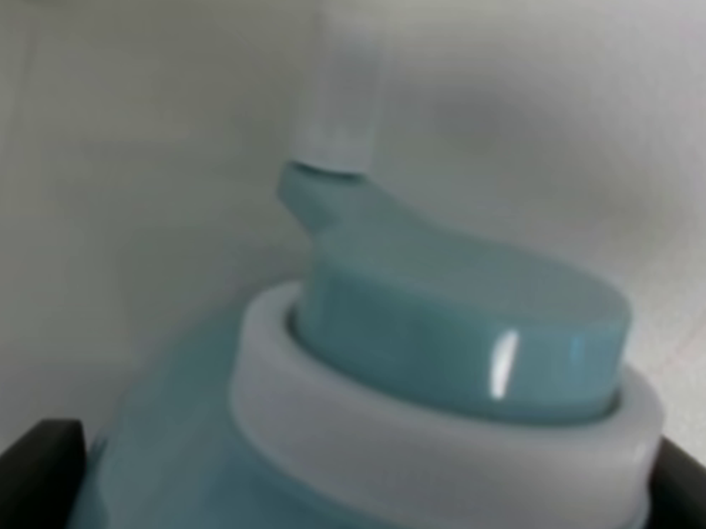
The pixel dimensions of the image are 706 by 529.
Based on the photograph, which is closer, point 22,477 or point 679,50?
point 22,477

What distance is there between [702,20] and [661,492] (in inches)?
2.60

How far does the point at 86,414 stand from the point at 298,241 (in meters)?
0.046

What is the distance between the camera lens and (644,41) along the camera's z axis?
0.126 m

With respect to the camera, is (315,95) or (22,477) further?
(315,95)

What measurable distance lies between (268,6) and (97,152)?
0.034 meters

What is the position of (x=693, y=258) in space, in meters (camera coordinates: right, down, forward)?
(0.051, -0.001, 0.133)

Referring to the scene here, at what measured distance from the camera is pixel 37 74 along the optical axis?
129 mm

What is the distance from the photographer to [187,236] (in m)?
0.134

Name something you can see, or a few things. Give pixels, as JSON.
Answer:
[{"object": "sharpener", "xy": [429, 353]}]

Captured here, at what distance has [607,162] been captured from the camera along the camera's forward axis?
0.426ft

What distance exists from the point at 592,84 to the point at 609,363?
0.134 ft

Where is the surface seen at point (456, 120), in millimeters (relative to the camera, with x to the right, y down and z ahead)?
(15, -21, 129)

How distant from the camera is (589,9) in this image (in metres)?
0.125

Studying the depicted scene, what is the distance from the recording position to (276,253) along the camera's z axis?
5.25 inches

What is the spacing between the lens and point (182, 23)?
0.127 m

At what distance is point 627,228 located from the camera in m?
0.132
